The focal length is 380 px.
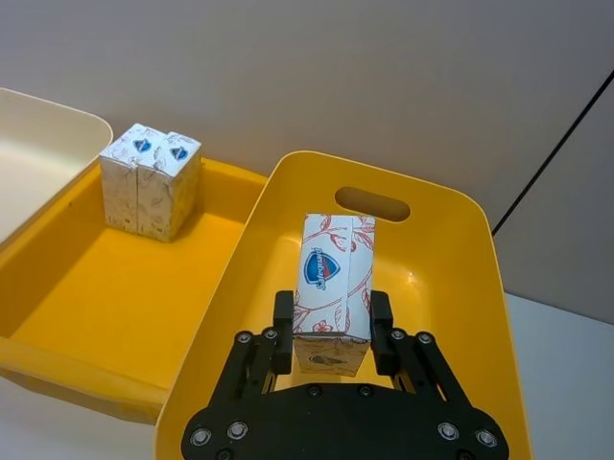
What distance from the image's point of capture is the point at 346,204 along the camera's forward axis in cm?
41.1

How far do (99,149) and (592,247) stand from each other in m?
0.541

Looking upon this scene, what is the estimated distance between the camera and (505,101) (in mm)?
305

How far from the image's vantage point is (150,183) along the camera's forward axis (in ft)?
1.131

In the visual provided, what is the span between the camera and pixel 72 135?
0.431m

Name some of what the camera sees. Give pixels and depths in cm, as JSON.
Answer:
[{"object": "blue shield badge", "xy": [320, 269], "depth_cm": 16.5}]

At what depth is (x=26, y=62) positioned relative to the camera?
39.1 centimetres

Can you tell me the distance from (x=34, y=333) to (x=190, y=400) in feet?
0.619

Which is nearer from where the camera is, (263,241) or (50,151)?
(263,241)

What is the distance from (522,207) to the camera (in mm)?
367

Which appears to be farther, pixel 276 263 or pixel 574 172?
pixel 276 263

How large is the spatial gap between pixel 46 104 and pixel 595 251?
0.605 meters

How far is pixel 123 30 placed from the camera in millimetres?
342

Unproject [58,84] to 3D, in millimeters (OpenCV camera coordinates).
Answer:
(-268, -156, 400)

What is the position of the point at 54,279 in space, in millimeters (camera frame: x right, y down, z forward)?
(-232, 45, 341)

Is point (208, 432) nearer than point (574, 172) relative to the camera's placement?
Yes

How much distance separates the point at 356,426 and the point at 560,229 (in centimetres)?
35.8

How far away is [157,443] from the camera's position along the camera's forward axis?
181 millimetres
